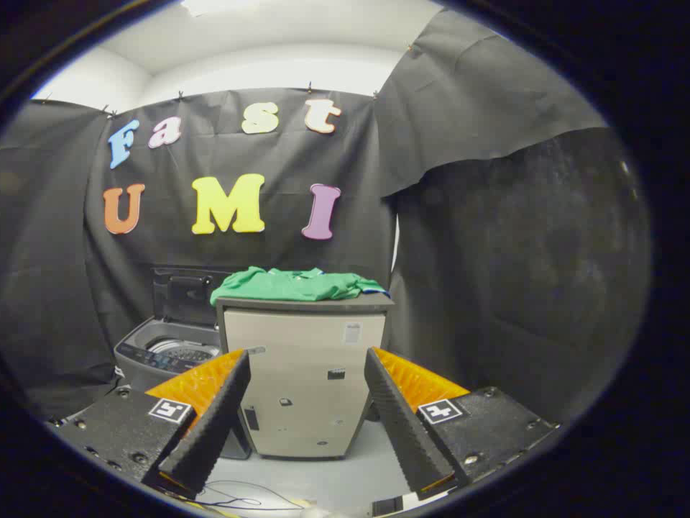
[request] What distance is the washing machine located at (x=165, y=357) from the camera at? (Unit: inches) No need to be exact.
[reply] 18 inches
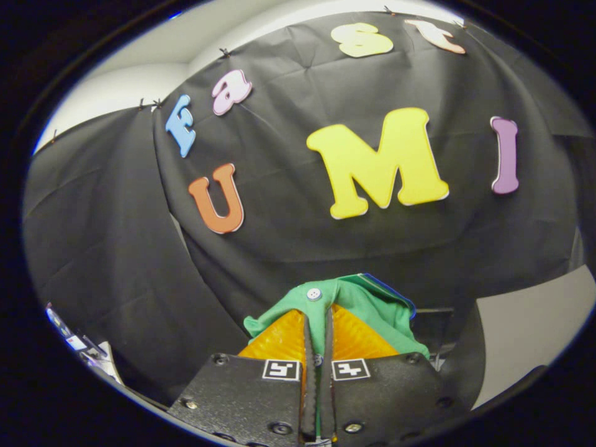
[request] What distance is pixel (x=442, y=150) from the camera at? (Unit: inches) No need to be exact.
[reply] 16 inches
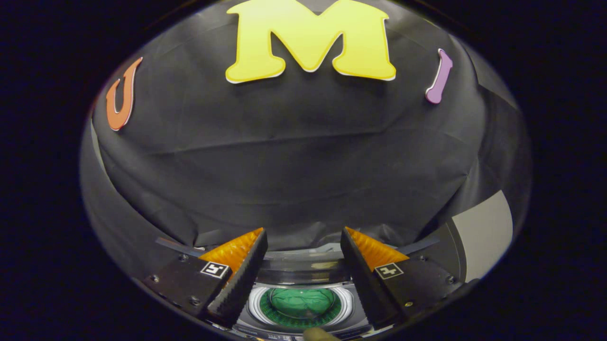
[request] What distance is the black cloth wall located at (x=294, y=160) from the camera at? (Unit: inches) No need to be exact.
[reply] 17 inches
